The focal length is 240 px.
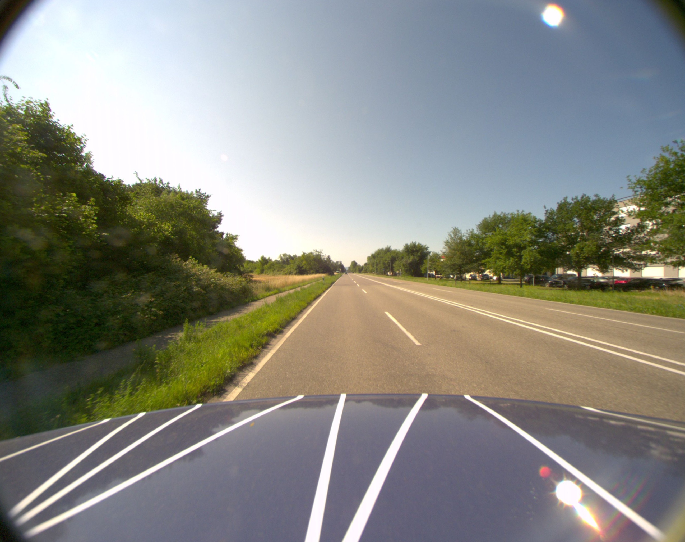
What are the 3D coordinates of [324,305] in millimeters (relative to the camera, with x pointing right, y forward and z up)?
(-962, 11868, -1575)

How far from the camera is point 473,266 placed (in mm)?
45071

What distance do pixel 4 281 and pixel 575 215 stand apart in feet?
125

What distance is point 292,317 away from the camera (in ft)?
26.2

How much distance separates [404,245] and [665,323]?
65158 mm

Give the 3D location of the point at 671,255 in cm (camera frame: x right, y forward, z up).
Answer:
(1842, 1352, 103)

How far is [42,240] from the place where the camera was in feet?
17.2

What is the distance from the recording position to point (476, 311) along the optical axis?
9516 mm

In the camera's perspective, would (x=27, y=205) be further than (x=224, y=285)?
No

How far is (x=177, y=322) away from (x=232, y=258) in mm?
31402

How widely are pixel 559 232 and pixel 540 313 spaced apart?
2413 centimetres

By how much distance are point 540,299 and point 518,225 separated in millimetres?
17611

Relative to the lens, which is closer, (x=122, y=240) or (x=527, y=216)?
(x=122, y=240)

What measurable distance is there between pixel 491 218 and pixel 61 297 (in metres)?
48.9

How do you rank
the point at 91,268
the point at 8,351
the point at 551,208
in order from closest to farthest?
1. the point at 8,351
2. the point at 91,268
3. the point at 551,208

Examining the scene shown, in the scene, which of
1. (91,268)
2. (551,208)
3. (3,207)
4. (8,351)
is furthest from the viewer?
(551,208)

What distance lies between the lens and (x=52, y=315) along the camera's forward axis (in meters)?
4.75

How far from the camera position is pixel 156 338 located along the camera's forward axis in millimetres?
6774

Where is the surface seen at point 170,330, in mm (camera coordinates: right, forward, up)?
(-5457, 7556, -1771)

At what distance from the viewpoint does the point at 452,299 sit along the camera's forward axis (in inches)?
552

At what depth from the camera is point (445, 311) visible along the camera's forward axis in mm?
9649

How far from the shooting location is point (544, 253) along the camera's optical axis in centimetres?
2661

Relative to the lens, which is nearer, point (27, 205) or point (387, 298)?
point (27, 205)
